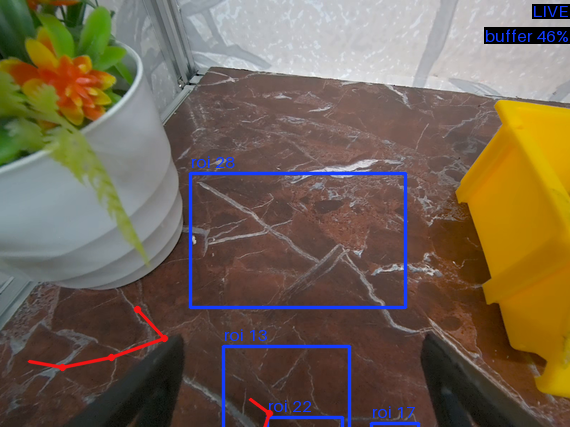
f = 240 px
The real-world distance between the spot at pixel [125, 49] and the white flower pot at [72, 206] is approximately 7.6 centimetres.
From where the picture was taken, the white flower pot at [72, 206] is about 11.2 centimetres away.
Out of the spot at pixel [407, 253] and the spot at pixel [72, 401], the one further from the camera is the spot at pixel [407, 253].
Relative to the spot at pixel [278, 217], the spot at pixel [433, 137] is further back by 5.9 centimetres.
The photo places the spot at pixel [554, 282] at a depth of 11.8 centimetres.
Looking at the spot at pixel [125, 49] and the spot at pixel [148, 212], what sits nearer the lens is the spot at pixel [125, 49].
